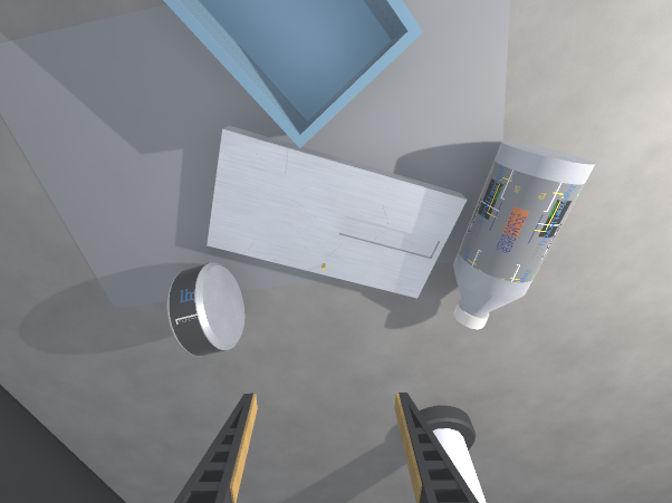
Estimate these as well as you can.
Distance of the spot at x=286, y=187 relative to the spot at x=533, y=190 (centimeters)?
19.3 cm
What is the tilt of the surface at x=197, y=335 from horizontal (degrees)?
4 deg
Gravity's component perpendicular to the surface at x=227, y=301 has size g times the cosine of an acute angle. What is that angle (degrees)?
90 deg
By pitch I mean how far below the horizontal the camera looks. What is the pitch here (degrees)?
61 deg
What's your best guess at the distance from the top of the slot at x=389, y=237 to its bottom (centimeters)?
0.4 cm
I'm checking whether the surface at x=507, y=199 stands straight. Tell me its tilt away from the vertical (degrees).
38 deg
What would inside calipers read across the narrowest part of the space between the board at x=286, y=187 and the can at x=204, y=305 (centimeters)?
1.5 cm
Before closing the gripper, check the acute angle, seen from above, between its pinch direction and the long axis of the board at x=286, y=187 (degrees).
16 deg
